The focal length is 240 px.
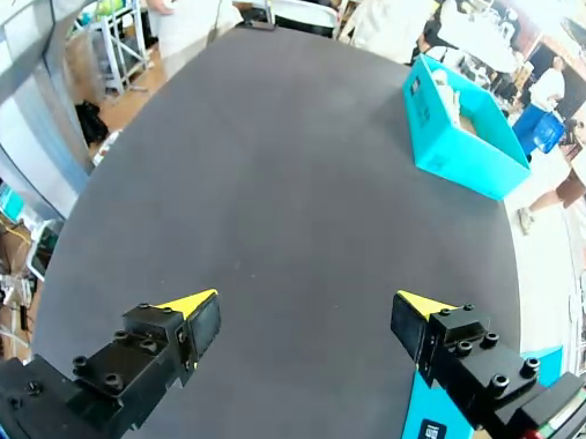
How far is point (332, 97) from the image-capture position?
0.543 m

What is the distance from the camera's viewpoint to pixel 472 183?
46.5cm

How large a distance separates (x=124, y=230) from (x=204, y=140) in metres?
0.222

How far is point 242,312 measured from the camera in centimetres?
30.9

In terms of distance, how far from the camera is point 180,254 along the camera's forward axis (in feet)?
1.080

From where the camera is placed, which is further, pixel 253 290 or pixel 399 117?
pixel 399 117

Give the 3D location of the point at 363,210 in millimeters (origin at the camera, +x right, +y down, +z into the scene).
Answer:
(122, -14, 408)

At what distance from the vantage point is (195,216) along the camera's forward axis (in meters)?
0.358

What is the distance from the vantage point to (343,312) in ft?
1.075

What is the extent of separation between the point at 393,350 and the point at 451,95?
629 millimetres

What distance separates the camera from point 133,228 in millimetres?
331

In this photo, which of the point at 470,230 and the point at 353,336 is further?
the point at 470,230

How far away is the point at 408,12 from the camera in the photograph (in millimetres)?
787

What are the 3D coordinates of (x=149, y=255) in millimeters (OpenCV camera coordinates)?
(-216, 57, 319)

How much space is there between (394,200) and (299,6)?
1.317m

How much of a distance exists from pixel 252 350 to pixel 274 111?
1.486ft

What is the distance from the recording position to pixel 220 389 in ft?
0.836

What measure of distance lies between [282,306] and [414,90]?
62.9 centimetres

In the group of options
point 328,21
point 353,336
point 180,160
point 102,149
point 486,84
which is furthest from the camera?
point 486,84

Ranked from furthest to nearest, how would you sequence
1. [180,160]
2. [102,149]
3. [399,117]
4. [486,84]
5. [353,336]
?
[486,84] > [102,149] > [399,117] > [180,160] > [353,336]

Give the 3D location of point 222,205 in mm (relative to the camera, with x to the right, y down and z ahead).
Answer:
(-112, -22, 374)

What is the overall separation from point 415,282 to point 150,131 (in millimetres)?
580

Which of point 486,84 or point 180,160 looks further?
point 486,84
